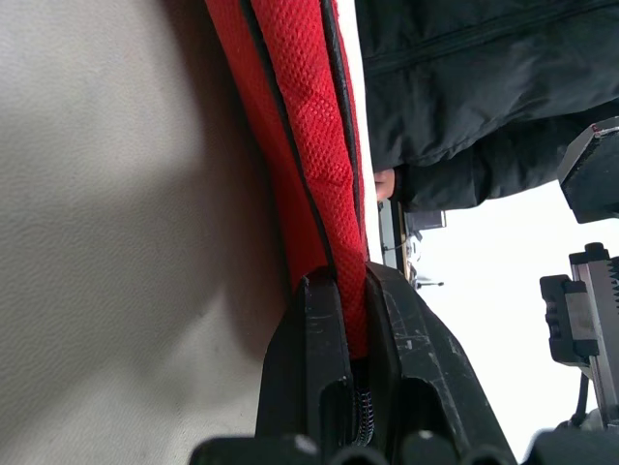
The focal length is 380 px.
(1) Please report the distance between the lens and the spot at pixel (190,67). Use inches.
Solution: 4
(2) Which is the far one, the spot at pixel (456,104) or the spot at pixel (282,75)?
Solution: spot at pixel (456,104)
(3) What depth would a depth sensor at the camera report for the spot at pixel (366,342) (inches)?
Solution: 3
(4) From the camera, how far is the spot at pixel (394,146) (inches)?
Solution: 23
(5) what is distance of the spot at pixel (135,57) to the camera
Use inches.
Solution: 3
